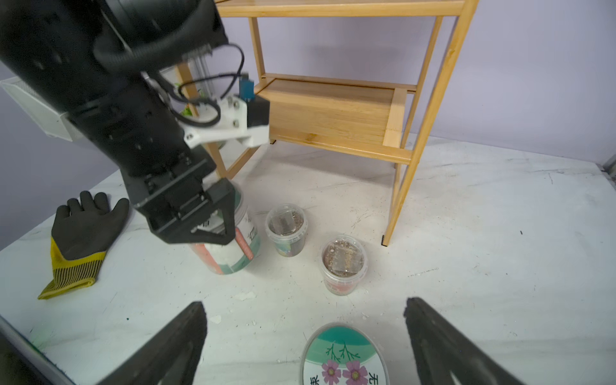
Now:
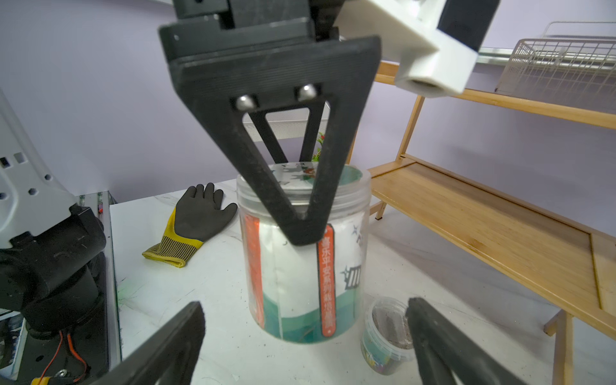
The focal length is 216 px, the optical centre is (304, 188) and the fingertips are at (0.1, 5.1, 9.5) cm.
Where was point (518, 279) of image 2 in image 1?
[338, 150]
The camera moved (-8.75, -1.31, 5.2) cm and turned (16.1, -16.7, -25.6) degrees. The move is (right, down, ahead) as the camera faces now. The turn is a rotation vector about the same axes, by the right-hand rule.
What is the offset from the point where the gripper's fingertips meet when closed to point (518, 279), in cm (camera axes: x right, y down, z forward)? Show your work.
In image 1: (338, 150)
Lens distortion: small
Corrected for the turn = (338, 150) rotated by (-16.1, 16.7, 25.6) degrees = (407, 244)
Shift in x = 407 - 518 = -111 px
Pixels from centre = 407 - 304 = 103 px
Depth = (focal length * move right - pixels from centre * move ahead) / shift = (216 * (-8.75) - 103 * 5.2) / (-111) = (-1890 - 535.6) / (-111) = -2425.6 / (-111) = 21.9 cm
Right of the camera ≈ 21.7 cm
Down from the camera ≈ 8.7 cm
Offset = (right, down, depth) - fingertips = (21.7, 8.7, 21.9) - (0.1, 5.1, 9.5) = (21.6, 3.6, 12.4) cm
Between the fingers? no
